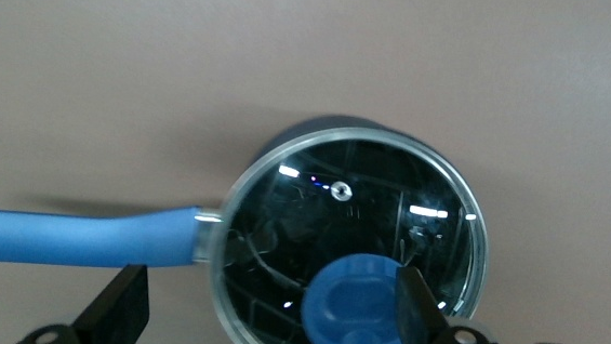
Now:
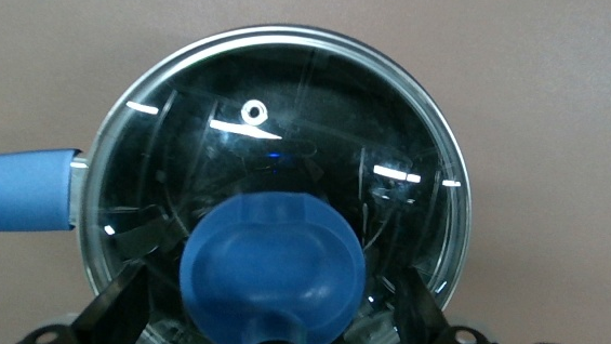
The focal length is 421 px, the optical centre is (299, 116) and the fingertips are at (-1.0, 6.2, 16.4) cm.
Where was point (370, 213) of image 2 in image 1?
[406, 247]
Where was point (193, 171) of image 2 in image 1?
[293, 227]
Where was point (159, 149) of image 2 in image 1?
[264, 210]
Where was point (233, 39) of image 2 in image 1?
[316, 135]
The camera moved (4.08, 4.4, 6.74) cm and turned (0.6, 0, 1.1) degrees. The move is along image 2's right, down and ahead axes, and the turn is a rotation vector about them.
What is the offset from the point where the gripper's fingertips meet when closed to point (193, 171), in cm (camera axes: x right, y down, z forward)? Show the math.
Same point in image 1: (293, 227)
Lens distortion: small
Without the rotation = (293, 227) rotated by (-0.6, 0, -1.1) degrees = (295, 232)
Disparity in x = 295 − 193 = 102 px
Pixels from centre = 295 − 299 = -4 px
Depth = (focal length × move right − pixels from centre × move ahead) ÷ disparity = (421 × 4.08 − (-4) × 6.74) ÷ 102 = (1717.68 − (-26.96)) ÷ 102 = 1744.64 ÷ 102 = 17.1 cm
Right of the camera = (x − centre x) × depth ÷ focal length = (193 − 299) × 17.1 ÷ 421 = -4.3 cm
Down from the camera = (y − centre y) × depth ÷ focal length = (171 − 116) × 17.1 ÷ 421 = 2.2 cm
From the fingertips = (right, down, depth) − fingertips = (-4.3, 2.2, 17.1) − (-1.0, 6.2, 16.4) = (-3.3, -4.0, 0.7) cm
Between the fingers? no
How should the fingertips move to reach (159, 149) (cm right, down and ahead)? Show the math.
Same point in image 1: (264, 210)
Lens distortion: small
Without the rotation = (264, 210) rotated by (-0.6, 0, -1.1) degrees = (266, 215)
Disparity in x = 266 − 159 = 107 px
Pixels from centre = 266 − 299 = -33 px
Depth = (focal length × move right − pixels from centre × move ahead) ÷ disparity = (421 × 4.08 − (-33) × 6.74) ÷ 107 = (1717.68 − (-222.42)) ÷ 107 = 1940.1 ÷ 107 = 18.1 cm
Right of the camera = (x − centre x) × depth ÷ focal length = (159 − 299) × 18.1 ÷ 421 = -6.0 cm
Down from the camera = (y − centre y) × depth ÷ focal length = (149 − 116) × 18.1 ÷ 421 = 1.4 cm
From the fingertips = (right, down, depth) − fingertips = (-6.0, 1.4, 18.1) − (-1.0, 6.2, 16.4) = (-5.0, -4.8, 1.7) cm
Between the fingers? no
